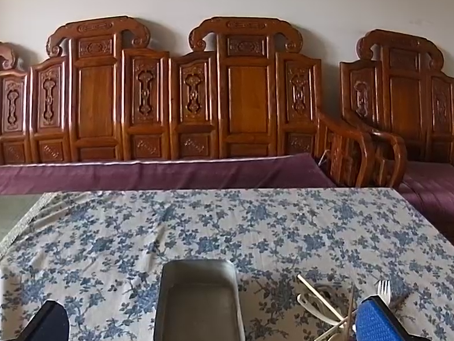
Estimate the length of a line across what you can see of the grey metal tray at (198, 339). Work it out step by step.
True size ≈ 13.5 cm
Opposite edges: (155, 318), (241, 318)
Apparent size = 241 − 155 = 86 px
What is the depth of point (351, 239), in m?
0.753
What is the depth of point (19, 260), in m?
0.675
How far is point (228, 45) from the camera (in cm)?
150.4
